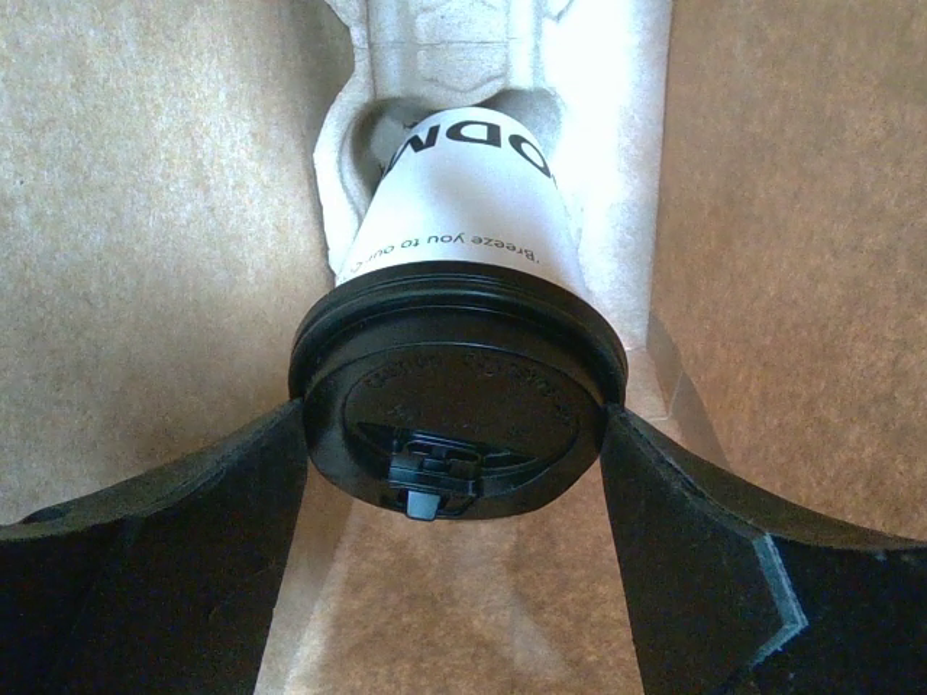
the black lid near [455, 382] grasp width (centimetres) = 8.1
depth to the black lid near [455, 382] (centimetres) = 12.5
